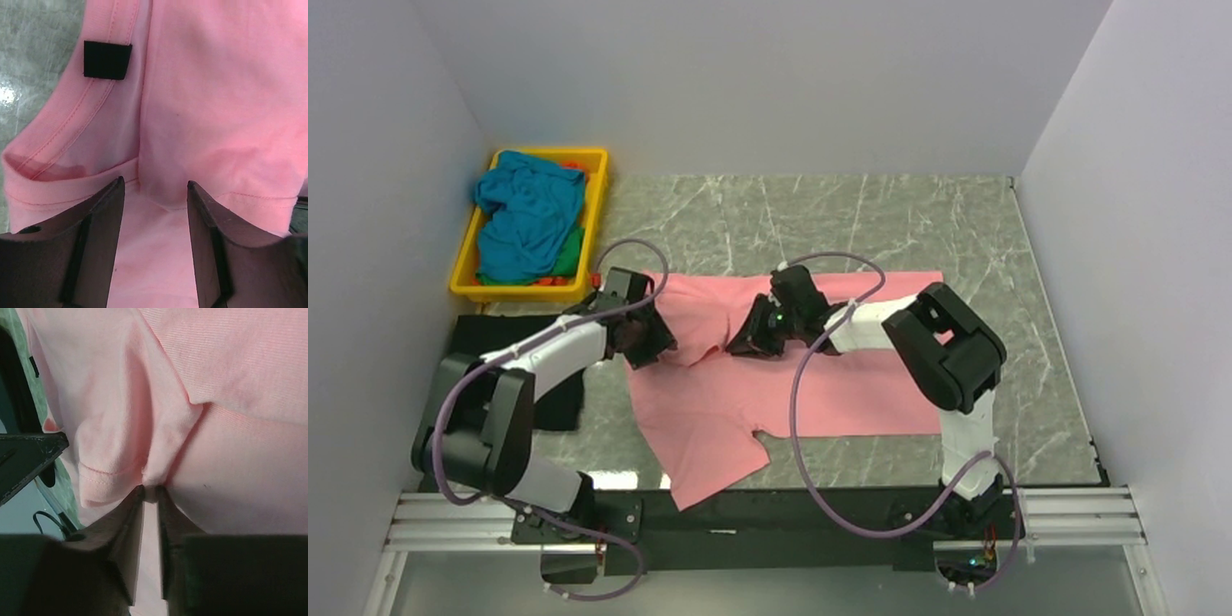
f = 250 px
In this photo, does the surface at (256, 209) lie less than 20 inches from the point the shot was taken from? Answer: yes
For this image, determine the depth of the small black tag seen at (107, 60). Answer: 4.6 inches
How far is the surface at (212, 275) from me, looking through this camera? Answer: 2.7 inches
